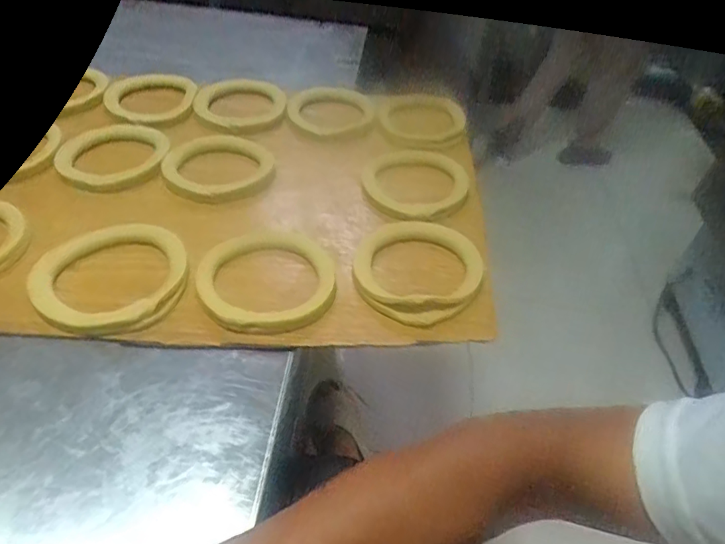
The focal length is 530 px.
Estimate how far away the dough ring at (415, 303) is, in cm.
60.4
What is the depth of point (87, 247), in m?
0.549
